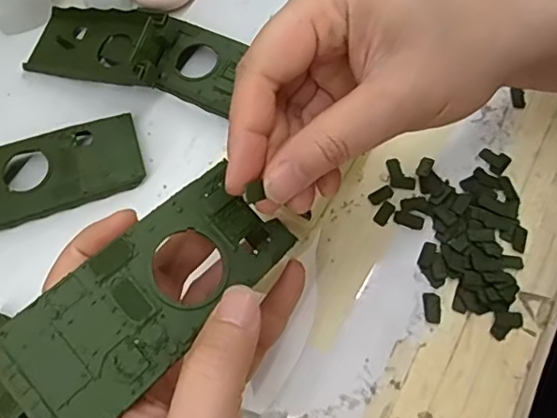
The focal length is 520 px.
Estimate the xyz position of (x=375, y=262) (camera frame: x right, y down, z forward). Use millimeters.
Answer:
(52, 27, 292)

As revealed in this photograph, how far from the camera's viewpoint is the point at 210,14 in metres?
0.349

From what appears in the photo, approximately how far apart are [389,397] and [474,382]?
0.042 m

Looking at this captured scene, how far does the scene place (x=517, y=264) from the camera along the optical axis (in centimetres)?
28.7

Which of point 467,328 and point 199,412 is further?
point 467,328

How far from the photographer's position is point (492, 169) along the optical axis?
0.305 m

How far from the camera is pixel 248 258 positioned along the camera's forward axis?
0.202 meters

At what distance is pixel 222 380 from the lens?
0.553 ft

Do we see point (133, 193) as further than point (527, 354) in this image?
Yes

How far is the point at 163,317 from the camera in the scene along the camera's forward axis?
184mm

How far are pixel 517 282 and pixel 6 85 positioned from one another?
1.096ft

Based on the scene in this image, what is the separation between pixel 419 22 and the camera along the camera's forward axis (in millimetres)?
172

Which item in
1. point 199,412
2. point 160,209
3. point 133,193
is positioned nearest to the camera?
point 199,412

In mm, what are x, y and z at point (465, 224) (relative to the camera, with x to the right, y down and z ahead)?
(101, 7, 292)

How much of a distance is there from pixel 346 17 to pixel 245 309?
0.107 m

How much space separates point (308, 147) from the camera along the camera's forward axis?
0.599 ft

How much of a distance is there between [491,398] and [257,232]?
0.150 metres

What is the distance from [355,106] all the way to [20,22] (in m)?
0.273

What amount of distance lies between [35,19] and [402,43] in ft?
0.917

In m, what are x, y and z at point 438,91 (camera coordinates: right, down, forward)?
(0.055, -0.041, 0.179)

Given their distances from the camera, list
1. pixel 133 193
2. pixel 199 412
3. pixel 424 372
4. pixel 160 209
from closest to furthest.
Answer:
pixel 199 412, pixel 160 209, pixel 424 372, pixel 133 193

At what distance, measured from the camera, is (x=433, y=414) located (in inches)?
10.58

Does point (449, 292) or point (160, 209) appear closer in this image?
point (160, 209)
